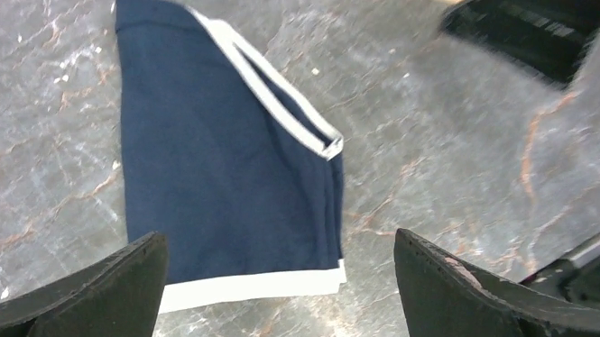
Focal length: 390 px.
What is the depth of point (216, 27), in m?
0.298
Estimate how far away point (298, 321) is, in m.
0.275
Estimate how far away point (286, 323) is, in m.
0.274
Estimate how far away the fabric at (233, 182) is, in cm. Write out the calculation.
Physical size ≈ 21.1 cm
Edge pixels: (226, 23), (239, 299)
Size in pixels = sqrt((239 - 226)^2 + (299 - 23)^2) = 276 px
Depth = focal length * physical size / size in pixels = 390 * 21.1 / 276 = 29.8 cm
